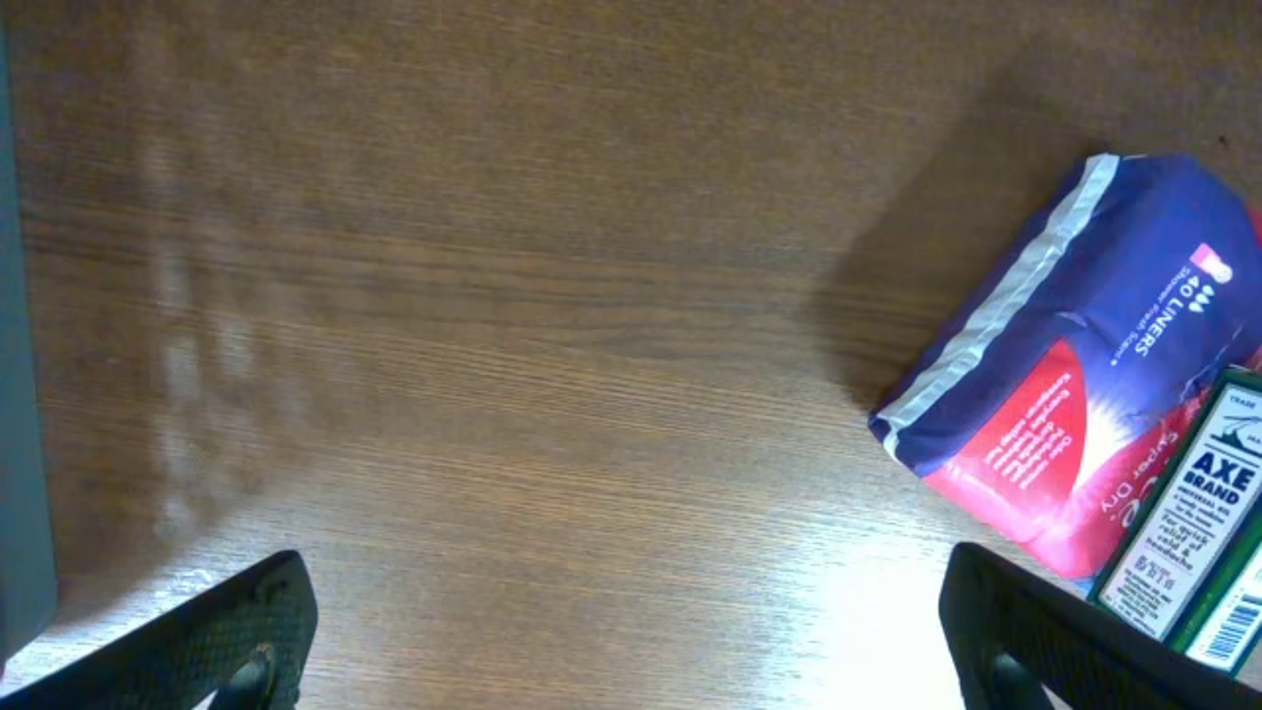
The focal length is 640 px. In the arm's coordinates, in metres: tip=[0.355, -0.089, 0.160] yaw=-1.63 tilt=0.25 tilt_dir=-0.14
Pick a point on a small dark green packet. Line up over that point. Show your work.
Small dark green packet: at (1180, 578)
Going straight down, the gripper lands at: (621, 354)
Offset right in the image ~ 0.178 m
Offset up in the image ~ -0.057 m
Image right, in the arm's axes = (cos(yaw), sin(yaw)) = (cos(-1.63), sin(-1.63)) = (-0.059, -0.998)
Image up, in the arm's axes = (-sin(yaw), cos(yaw)) = (0.998, -0.059)
Move = offset right * image right + offset up * image up = 0.178 * (-0.059, -0.998) + (-0.057) * (0.998, -0.059) = (-0.067, -0.174) m
Target = tip + move = (0.355, -0.089) + (-0.067, -0.174) = (0.288, -0.263) m
Distance to move = sqrt((-0.067)**2 + (-0.174)**2) = 0.186 m
Lined up already (within 0.02 m)? 0.186 >= 0.02, so no
